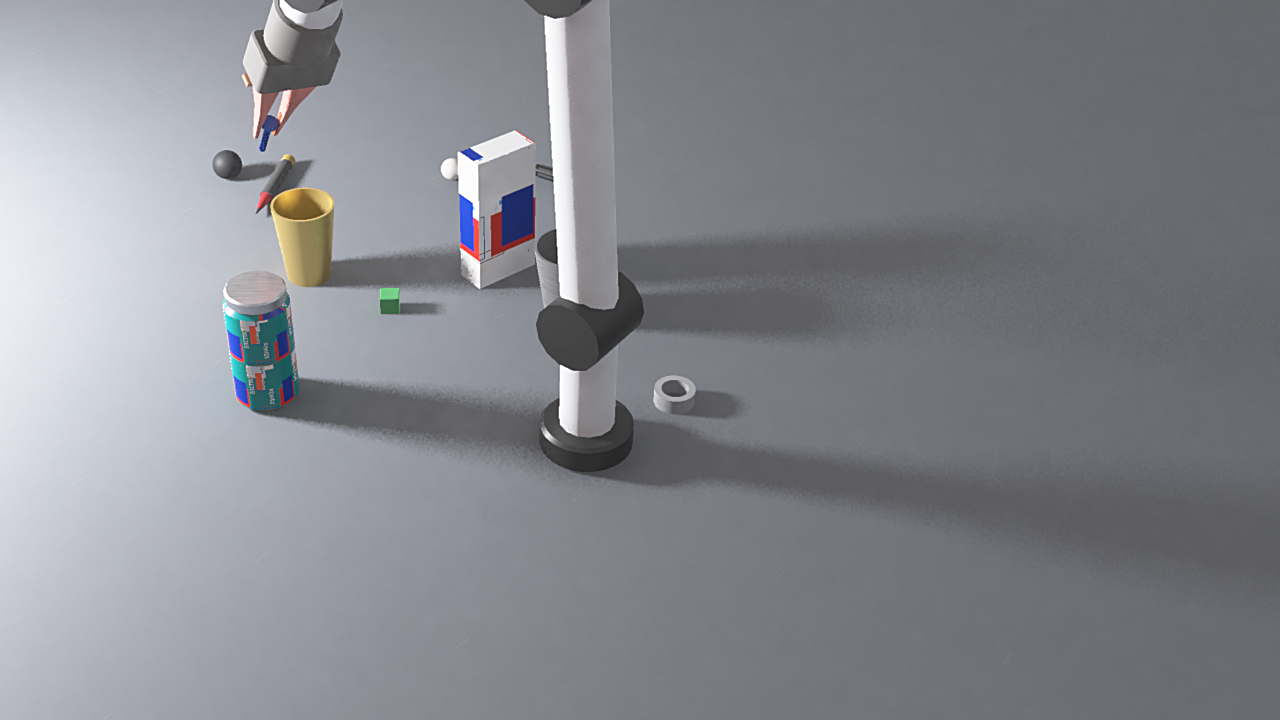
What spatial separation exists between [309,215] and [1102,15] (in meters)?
1.461

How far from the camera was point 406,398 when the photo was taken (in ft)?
6.065

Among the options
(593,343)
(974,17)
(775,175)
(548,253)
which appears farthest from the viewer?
(974,17)

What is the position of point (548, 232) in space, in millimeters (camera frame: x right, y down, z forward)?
(-112, -156, 1960)

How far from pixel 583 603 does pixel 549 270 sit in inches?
18.43

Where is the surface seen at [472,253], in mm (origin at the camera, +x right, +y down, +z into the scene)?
(-209, -133, 2003)

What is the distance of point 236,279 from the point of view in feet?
5.772

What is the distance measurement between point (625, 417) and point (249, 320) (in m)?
0.422

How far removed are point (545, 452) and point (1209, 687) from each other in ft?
2.376

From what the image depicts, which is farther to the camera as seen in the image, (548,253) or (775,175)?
(775,175)

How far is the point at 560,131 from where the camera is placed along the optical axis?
60.65 inches

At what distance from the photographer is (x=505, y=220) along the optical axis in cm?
199.3

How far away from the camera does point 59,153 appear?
223.2 centimetres

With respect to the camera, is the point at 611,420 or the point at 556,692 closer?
the point at 556,692

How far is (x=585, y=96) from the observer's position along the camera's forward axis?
151.2 centimetres

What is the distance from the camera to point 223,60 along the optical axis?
97.10 inches

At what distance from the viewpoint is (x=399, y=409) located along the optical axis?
1.832 meters
